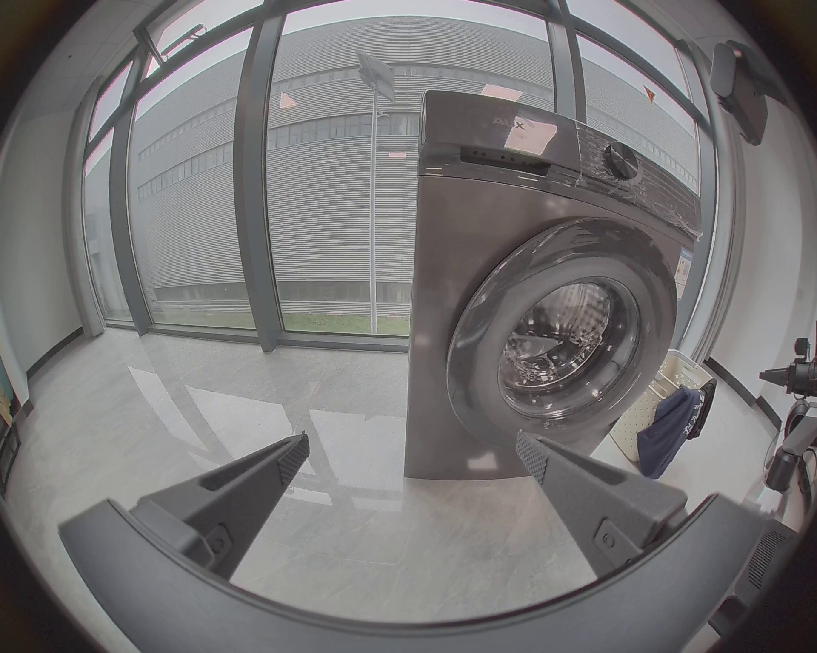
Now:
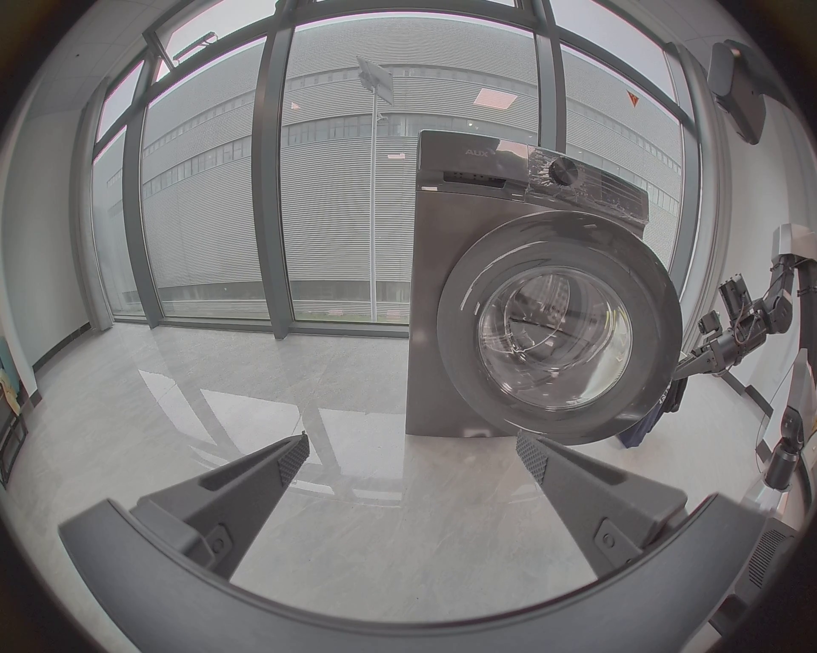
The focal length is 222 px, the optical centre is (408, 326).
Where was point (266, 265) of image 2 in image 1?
[250, 272]
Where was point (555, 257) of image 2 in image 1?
[604, 276]
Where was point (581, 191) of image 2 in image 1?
[640, 190]
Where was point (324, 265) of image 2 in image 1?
[316, 271]
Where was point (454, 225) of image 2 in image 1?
[475, 228]
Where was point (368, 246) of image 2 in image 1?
[368, 248]
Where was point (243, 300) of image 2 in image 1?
[230, 308]
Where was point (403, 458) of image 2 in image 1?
[401, 505]
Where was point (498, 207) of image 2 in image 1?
[538, 204]
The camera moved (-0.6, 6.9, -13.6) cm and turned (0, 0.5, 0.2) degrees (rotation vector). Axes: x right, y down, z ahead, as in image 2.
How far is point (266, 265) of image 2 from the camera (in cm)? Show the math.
Match in image 1: (250, 272)
Lens distortion: too large to triangulate
Estimated depth ≈ 105.6 cm
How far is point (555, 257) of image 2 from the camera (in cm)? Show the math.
Match in image 1: (604, 276)
Lens distortion: too large to triangulate
Estimated depth ≈ 42.3 cm
